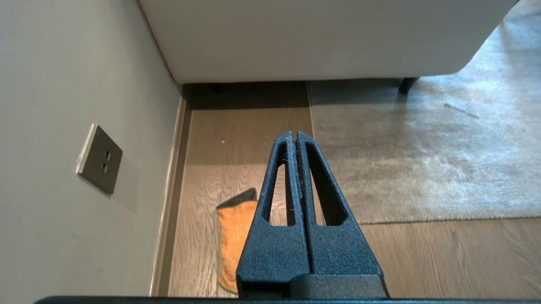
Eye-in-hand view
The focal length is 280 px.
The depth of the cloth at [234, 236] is 71.5 centimetres.
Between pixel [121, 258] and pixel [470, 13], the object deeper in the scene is pixel [470, 13].
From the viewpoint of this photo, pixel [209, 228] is 74.1 centimetres away.
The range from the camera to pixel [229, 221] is 74.1 centimetres.
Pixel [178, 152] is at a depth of 80.1 centimetres.
